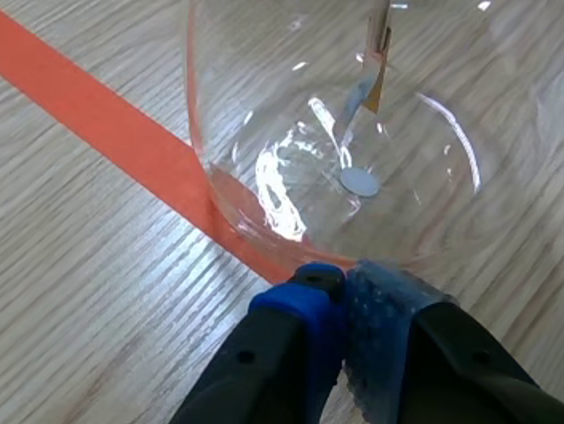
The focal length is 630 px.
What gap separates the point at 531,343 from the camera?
15.9 centimetres

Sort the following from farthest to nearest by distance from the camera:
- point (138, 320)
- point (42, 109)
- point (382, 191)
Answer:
point (42, 109), point (382, 191), point (138, 320)

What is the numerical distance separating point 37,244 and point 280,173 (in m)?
0.071

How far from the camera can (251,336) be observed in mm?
97

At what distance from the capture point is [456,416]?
0.284ft

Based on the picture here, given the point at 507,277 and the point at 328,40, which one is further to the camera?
the point at 328,40

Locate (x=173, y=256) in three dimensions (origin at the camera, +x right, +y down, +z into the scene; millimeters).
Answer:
(-30, 13, 174)

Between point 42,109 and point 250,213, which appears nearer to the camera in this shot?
point 250,213

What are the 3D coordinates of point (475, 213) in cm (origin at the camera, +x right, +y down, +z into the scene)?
(5.6, 0.1, 18.1)

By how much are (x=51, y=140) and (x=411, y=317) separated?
139mm

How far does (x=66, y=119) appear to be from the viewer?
0.202 m

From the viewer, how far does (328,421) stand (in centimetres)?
14.8

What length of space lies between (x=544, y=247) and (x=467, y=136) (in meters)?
0.043

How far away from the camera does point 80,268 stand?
0.173 meters

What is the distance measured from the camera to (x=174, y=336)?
0.529 ft

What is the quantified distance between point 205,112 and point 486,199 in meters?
0.089

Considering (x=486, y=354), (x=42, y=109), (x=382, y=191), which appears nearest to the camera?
(x=486, y=354)

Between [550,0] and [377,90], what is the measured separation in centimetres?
8.1

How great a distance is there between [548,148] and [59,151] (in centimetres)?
15.0

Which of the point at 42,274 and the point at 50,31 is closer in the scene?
the point at 42,274

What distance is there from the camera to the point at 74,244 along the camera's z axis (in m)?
0.177

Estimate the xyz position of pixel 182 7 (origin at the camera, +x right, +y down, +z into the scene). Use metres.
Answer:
(-0.035, -0.072, 0.229)

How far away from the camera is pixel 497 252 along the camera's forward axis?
0.571 feet
